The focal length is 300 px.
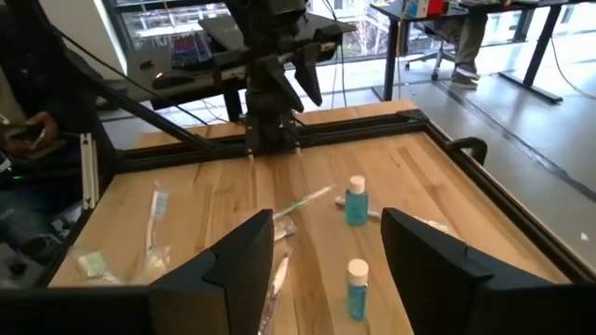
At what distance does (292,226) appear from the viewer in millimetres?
503

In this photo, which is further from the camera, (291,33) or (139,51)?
(139,51)

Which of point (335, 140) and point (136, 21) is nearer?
point (335, 140)

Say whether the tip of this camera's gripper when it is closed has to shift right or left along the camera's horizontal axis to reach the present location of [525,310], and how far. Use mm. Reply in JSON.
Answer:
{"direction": "right", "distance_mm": 24}

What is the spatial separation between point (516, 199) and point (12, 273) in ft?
6.974

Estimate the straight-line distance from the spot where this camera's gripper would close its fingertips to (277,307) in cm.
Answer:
32.9

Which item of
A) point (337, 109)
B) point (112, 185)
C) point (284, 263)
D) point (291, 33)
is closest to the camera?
point (291, 33)

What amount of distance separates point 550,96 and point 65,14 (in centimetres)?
446.2

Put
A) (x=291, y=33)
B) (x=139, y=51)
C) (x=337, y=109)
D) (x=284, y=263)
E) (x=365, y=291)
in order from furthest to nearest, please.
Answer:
1. (x=139, y=51)
2. (x=337, y=109)
3. (x=284, y=263)
4. (x=291, y=33)
5. (x=365, y=291)

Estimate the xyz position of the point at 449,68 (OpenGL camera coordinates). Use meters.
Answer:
(1.643, 1.113, -3.380)

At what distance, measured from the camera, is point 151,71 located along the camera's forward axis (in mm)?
991

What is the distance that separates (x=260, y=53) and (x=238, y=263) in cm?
35.1

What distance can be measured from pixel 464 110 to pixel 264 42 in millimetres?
2718

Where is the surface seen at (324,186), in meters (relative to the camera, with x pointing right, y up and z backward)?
(0.040, -0.038, -0.583)

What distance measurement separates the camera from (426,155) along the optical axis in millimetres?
641

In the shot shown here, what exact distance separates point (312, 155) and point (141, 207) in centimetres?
36.0

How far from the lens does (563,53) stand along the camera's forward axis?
346.9 cm

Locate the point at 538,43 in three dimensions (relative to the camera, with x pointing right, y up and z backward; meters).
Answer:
(2.154, 1.134, -2.726)

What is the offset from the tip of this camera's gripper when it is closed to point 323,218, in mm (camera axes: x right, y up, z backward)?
(23, -69, -405)

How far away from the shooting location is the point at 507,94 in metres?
2.825

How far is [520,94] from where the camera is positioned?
280.5cm

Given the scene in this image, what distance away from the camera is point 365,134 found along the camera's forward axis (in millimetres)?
710

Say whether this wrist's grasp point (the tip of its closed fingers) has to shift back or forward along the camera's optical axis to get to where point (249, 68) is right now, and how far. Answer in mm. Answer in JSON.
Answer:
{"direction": "forward", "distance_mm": 272}

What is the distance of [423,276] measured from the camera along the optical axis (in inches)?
2.99

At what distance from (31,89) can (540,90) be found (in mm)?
3631

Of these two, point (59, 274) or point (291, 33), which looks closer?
point (291, 33)

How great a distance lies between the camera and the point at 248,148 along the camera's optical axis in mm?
673
